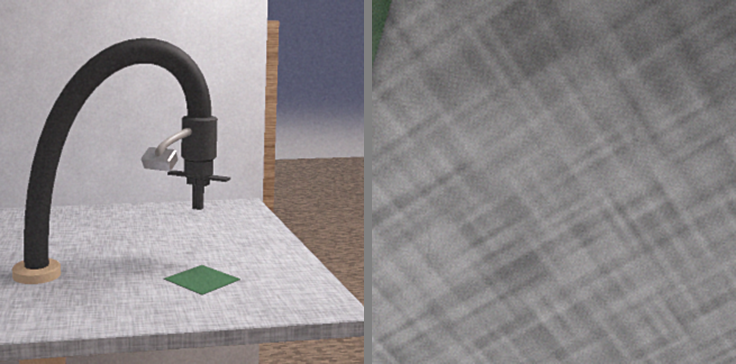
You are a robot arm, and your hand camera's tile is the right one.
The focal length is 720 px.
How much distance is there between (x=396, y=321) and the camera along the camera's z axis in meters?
0.264

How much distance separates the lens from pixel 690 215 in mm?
255

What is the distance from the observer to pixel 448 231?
0.248m

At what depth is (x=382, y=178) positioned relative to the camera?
236mm

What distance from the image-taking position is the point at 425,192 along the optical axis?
0.240 meters
